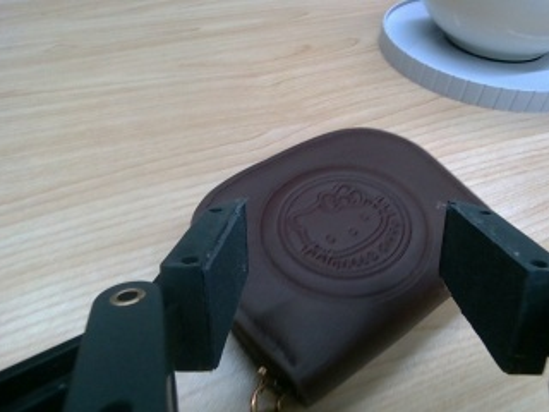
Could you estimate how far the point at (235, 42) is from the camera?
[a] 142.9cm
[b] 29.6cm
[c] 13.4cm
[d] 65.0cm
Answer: [b] 29.6cm
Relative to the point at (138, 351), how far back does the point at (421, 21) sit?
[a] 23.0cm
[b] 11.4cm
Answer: [a] 23.0cm
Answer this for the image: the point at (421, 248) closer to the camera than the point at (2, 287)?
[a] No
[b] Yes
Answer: [b] Yes
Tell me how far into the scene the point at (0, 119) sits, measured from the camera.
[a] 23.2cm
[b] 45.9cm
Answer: [a] 23.2cm
